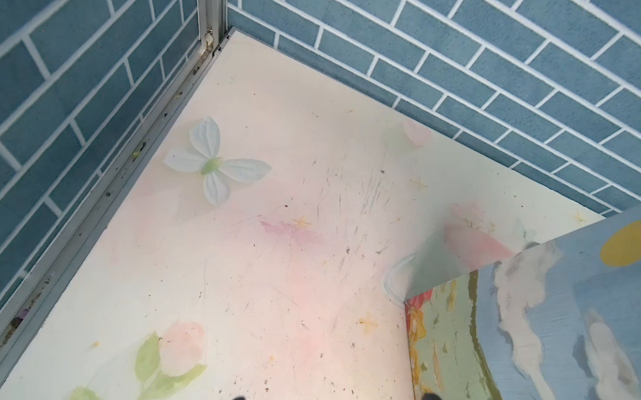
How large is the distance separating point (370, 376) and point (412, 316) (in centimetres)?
7.9

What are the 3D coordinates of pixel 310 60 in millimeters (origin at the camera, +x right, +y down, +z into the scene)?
(-16, -212, 533)

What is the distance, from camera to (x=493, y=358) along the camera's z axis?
0.212m

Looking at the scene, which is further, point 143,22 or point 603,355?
point 143,22

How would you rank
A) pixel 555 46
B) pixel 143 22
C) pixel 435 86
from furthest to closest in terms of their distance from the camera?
1. pixel 435 86
2. pixel 555 46
3. pixel 143 22

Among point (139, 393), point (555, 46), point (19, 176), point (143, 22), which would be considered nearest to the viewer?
point (139, 393)

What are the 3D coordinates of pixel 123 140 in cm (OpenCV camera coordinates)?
(-24.8, -6.8, 40.9)

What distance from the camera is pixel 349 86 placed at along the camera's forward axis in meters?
0.544

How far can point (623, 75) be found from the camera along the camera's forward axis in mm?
410

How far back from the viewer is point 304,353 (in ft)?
1.016

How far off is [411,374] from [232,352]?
0.649 ft

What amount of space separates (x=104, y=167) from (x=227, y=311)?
23.4 cm

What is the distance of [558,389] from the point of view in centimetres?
16.3

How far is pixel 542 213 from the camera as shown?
52.8 cm

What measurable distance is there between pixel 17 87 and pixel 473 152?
575 mm

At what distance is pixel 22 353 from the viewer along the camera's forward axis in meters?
0.255

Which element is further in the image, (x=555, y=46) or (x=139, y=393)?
(x=555, y=46)

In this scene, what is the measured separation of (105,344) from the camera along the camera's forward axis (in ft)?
0.889

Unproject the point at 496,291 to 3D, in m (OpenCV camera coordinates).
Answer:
(0.136, 0.066, 0.224)

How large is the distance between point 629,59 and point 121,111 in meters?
0.639

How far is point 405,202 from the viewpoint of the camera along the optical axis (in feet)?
1.455

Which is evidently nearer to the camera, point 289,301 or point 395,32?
point 289,301

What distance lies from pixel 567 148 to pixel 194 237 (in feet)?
1.966
